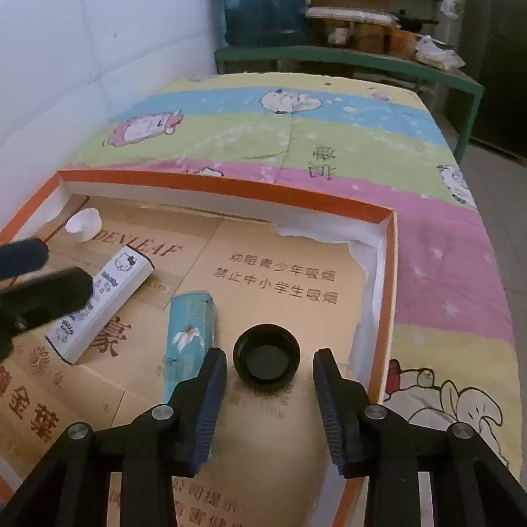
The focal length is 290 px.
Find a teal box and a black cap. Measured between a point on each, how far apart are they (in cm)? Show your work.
Teal box: pixel (189, 335), depth: about 13.3 cm
Black cap: pixel (267, 353), depth: about 13.6 cm
Offset across the image: about 3.7 cm
Depth offset = 13.6 - 13.3 = 0.3 cm
Straight-line distance = sqrt(offset across the image^2 + depth offset^2) = sqrt(3.7^2 + 0.3^2) = 3.7 cm
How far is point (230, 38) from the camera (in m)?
0.674
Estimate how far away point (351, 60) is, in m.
0.629
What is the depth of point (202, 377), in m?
0.098
